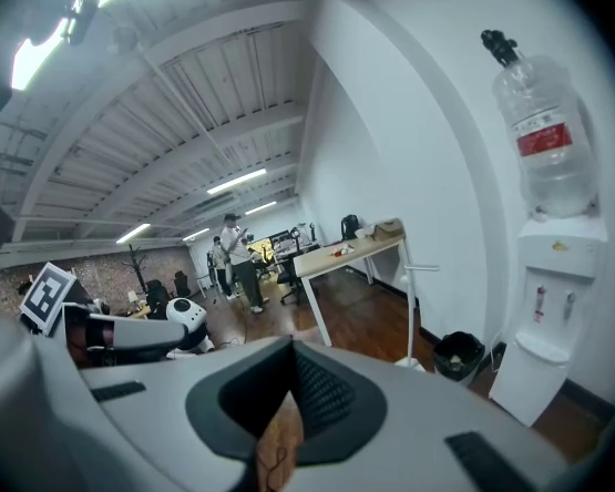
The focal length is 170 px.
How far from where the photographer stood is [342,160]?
6.341 feet

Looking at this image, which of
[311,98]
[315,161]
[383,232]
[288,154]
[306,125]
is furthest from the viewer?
[288,154]

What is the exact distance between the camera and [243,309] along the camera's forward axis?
9.684 ft

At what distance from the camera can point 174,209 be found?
356.5 cm

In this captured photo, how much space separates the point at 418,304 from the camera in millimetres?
1425

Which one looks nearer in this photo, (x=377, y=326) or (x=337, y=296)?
(x=377, y=326)

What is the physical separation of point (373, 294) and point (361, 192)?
1.255m

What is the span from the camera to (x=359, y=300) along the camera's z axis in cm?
200.9

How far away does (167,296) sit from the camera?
216.9cm

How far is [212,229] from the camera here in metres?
4.654

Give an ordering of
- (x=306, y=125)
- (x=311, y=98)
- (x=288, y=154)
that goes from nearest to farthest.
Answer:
(x=311, y=98) → (x=306, y=125) → (x=288, y=154)

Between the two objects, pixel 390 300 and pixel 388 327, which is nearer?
pixel 388 327

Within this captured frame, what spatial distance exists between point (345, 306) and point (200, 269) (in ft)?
15.479

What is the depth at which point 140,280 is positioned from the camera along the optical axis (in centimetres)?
166.2

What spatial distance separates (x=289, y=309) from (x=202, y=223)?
407.3 cm

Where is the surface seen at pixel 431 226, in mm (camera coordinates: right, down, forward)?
(658, -103, 788)

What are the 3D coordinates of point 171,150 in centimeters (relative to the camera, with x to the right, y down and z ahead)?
(-213.0, -156.1, 193.9)

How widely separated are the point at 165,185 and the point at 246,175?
1849 millimetres

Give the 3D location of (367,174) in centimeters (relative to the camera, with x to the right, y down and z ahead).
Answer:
(61.4, -72.0, 159.2)

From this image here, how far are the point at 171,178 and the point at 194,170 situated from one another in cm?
52.1

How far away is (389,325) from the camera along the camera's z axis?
1376 mm

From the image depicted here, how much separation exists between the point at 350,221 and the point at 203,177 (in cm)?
336.4

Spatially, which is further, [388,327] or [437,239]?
[388,327]
